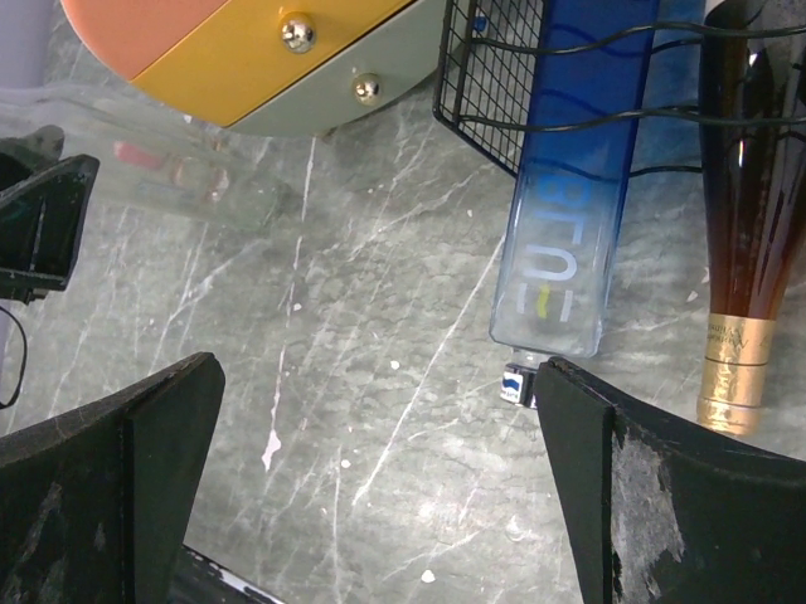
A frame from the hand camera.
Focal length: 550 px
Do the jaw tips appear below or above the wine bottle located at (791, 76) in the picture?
In the picture, the jaw tips are below the wine bottle located at (791, 76).
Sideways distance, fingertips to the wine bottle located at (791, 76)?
19 centimetres right, roughly.
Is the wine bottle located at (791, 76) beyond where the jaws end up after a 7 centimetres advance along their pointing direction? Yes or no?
yes
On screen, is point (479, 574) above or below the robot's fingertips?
Point (479, 574) appears below the robot's fingertips in the photo.
